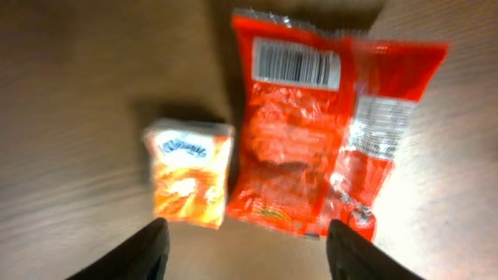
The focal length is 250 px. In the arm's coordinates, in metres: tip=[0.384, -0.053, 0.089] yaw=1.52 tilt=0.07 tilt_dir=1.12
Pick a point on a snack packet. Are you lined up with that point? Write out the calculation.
Snack packet: pixel (189, 145)
Spot straight below the gripper: (238, 132)
Gap right in the picture ≈ -0.031 m
Gap up in the picture ≈ 0.002 m
Picture right, in the arm's axes = (cos(yaw), sin(yaw)) = (cos(1.52), sin(1.52)) = (0.051, 0.999)
Picture up, in the arm's axes = (-sin(yaw), cos(yaw)) = (-0.999, 0.051)
Move = gap right × picture right + gap up × picture up = -0.031 × (0.051, 0.999) + 0.002 × (-0.999, 0.051) = (-0.004, -0.031) m
Target = tip + move = (0.384, -0.053) + (-0.004, -0.031) = (0.380, -0.084) m
Distance to move = √((-0.004)² + (-0.031)²) = 0.031 m
Lined up (within 0.02 m)? 0.031 ≥ 0.02, so no
